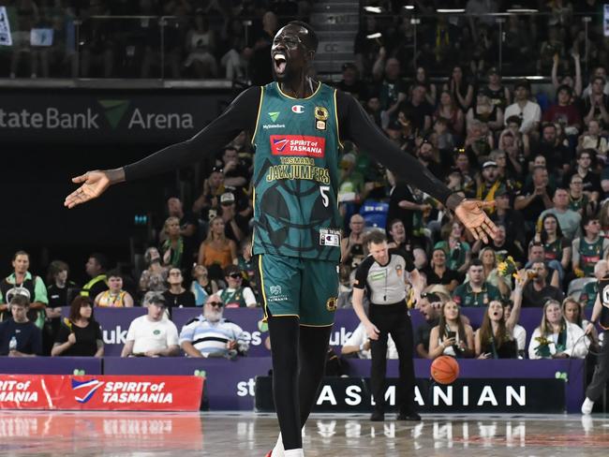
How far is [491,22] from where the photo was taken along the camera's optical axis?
907 inches

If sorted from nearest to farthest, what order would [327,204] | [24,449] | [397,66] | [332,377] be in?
[327,204] < [24,449] < [332,377] < [397,66]

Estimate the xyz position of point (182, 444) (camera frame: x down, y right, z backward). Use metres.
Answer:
(1.72, -0.97, -9.98)

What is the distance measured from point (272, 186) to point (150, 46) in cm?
1685

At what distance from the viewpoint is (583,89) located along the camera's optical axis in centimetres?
2233

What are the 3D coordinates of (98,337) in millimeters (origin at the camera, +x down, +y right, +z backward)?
(1500, -2827, -17203)

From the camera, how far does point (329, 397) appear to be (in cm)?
1543

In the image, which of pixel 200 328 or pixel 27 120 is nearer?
pixel 200 328

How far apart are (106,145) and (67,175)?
148 centimetres

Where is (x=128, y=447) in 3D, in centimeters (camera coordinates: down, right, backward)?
(169, -136, -970)

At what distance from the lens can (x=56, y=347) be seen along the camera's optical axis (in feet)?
56.2

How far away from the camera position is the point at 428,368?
1588 centimetres

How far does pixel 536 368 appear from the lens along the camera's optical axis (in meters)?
15.9

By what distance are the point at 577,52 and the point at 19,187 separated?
39.9 feet

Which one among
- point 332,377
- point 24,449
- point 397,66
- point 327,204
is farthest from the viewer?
point 397,66

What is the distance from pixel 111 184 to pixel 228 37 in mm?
17045

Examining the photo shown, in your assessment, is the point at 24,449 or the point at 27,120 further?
the point at 27,120

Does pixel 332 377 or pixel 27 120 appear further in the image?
pixel 27 120

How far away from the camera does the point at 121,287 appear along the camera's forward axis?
59.9ft

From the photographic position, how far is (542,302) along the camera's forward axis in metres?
16.9

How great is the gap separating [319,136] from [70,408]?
10077 mm

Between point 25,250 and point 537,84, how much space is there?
11492 mm

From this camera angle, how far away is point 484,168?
63.5 feet
